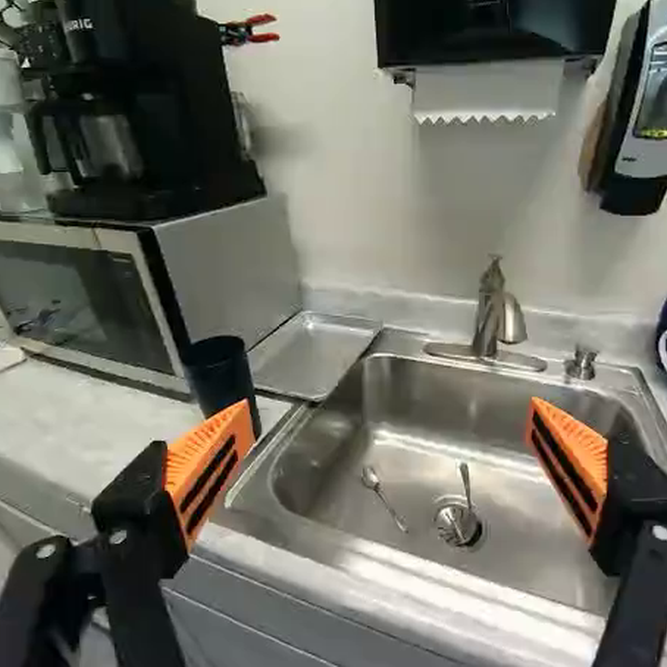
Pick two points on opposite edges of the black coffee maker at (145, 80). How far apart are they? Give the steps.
Actual span: about 31.7 cm
Endpoints: (28, 112), (223, 60)
Span in pixels = sqrt((223 - 28)^2 + (112 - 60)^2) = 202 px
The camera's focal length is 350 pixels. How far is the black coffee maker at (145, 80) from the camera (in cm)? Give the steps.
Depth = focal length * actual span / span in pixels = 350 * 31.7 / 202 = 54.9 cm
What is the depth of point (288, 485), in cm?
51.8
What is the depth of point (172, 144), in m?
0.591
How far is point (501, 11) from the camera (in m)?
0.416
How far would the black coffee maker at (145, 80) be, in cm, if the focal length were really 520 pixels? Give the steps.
Depth = focal length * actual span / span in pixels = 520 * 31.7 / 202 = 81.6 cm
